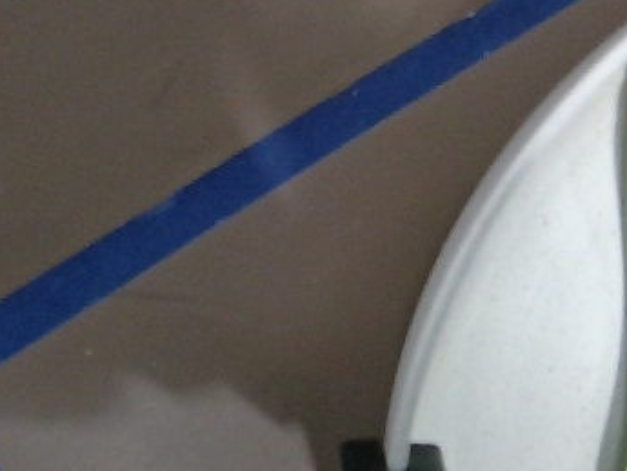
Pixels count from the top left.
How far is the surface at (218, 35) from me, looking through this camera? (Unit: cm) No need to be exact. Around 17 cm.
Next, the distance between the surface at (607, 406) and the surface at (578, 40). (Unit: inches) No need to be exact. Around 4 in.
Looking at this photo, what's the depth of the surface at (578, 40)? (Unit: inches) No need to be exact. Around 8 in.
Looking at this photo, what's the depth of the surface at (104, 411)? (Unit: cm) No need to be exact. Around 18 cm.
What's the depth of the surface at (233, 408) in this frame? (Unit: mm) Around 197 mm.
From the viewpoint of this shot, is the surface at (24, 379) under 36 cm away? Yes.
